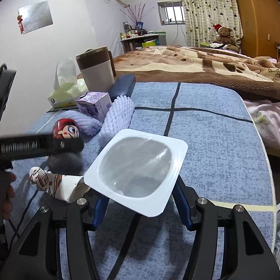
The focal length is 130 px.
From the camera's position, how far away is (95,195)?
0.08 meters

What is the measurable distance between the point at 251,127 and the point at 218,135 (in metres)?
0.07

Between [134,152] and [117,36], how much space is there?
7.959 ft

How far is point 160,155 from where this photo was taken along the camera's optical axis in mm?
98

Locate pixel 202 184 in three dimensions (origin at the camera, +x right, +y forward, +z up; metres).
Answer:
(0.065, 0.122, -0.047)

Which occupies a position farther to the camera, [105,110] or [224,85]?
[224,85]

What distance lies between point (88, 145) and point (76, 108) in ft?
0.56

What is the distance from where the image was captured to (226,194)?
107 millimetres

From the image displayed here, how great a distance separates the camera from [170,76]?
1.572ft

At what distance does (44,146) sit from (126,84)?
26.0cm

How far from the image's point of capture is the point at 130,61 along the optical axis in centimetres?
78.0

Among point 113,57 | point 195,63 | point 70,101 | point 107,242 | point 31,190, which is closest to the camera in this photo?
point 107,242

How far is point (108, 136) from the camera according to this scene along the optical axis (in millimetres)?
167

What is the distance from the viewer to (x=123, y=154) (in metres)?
0.10

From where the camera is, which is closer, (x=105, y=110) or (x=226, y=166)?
(x=226, y=166)

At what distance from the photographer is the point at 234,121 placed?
17.7cm

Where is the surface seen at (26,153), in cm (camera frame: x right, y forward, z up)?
(-9.3, 7.8, -1.0)
